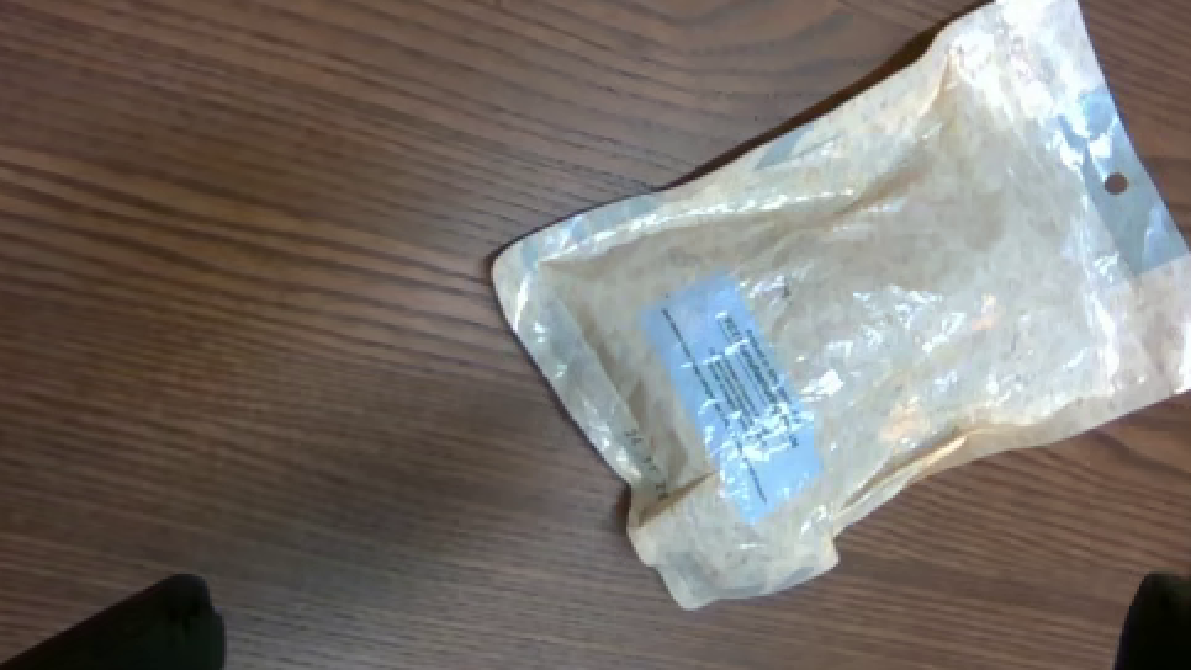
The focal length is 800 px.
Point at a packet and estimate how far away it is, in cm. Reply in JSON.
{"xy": [849, 316], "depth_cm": 26.2}
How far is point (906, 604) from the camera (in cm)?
30.7
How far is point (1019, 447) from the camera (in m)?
0.30
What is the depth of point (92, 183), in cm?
23.8
